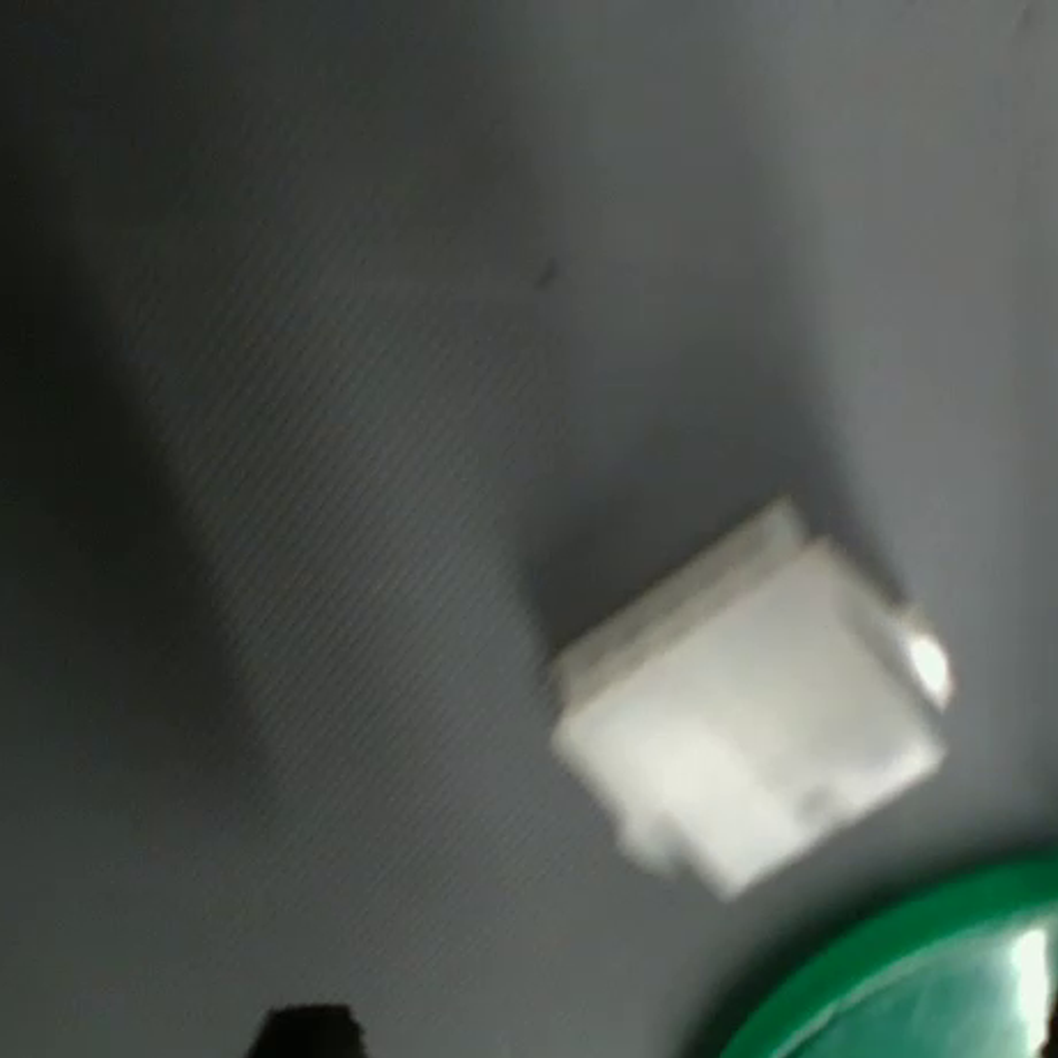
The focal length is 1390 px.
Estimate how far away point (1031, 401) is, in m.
0.119
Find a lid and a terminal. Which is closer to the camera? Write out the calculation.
Lid: at (921, 1024), depth: about 14.6 cm
Terminal: at (748, 702), depth: about 11.8 cm
Comparison: 11.8 < 14.6
Closer: terminal
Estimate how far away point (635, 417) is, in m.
0.116
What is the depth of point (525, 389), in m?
0.114
